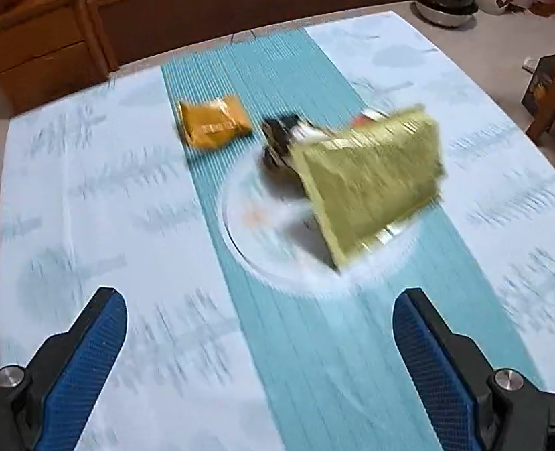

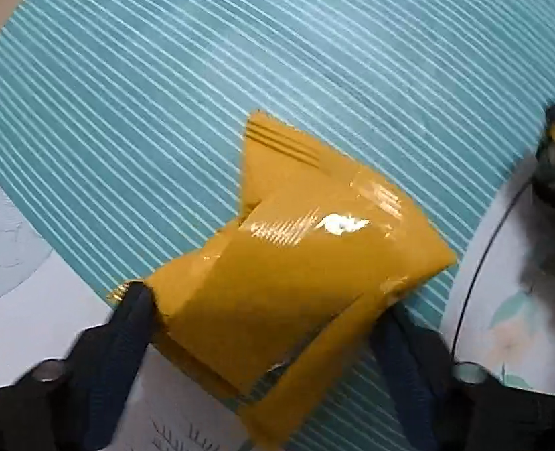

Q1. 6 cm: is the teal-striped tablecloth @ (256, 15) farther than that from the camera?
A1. yes

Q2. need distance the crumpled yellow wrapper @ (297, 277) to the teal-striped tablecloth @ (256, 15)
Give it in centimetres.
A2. ~8.9 cm

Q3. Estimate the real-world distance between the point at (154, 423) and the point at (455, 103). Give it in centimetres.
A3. ~15.2 cm

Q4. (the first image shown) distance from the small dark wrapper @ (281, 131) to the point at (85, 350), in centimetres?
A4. ~32.1 cm

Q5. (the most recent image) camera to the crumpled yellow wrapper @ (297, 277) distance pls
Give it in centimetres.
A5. ~10.9 cm

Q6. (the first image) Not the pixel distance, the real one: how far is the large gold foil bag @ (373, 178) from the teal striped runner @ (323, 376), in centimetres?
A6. ~17.1 cm

